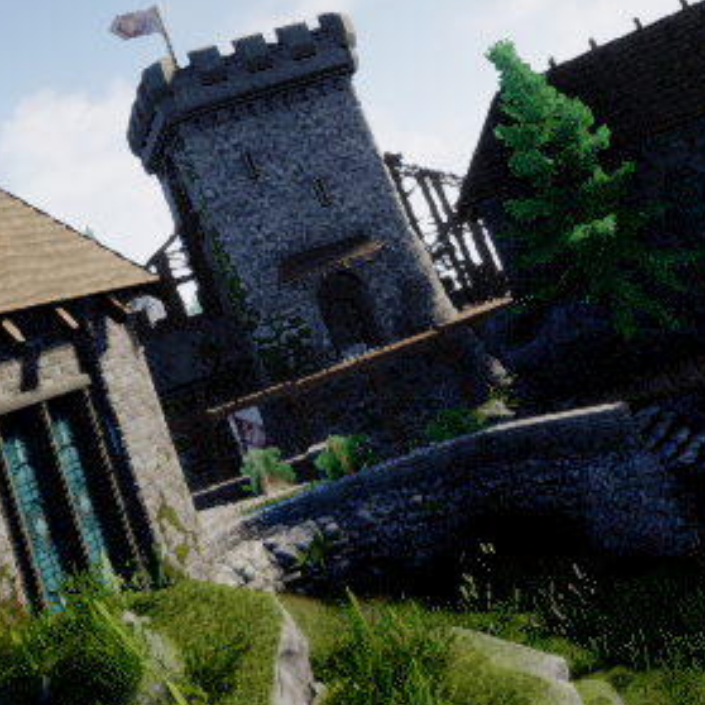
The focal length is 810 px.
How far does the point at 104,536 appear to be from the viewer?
13.4 m

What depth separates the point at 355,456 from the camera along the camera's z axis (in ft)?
68.8

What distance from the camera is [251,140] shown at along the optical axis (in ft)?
132

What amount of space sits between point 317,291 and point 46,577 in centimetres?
2969

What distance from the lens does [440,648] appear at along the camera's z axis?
9623mm

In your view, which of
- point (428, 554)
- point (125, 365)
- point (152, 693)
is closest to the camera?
point (152, 693)

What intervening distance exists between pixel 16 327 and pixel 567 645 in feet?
33.9

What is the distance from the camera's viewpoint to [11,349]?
1166 cm

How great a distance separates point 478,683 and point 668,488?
400 inches

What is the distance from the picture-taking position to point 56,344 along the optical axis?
43.4ft

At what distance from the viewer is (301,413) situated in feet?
123

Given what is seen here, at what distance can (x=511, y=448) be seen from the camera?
64.0 ft

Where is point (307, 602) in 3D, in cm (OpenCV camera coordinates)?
(-114, 494, 1808)

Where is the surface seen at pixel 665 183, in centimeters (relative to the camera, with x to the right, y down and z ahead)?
(874, -513, 2535)

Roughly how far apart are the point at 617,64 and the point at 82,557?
21736 mm

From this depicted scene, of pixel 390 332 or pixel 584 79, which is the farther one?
pixel 390 332

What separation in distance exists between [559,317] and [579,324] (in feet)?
1.72

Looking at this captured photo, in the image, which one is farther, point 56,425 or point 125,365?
point 125,365

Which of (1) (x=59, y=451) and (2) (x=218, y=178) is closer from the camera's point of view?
(1) (x=59, y=451)

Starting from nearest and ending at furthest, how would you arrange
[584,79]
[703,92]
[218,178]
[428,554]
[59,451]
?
[59,451] → [428,554] → [703,92] → [584,79] → [218,178]

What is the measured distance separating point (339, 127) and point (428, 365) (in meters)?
12.8

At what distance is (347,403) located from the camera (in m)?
40.7

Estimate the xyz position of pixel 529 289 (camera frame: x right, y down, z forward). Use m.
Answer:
(4.75, -2.00, 24.58)
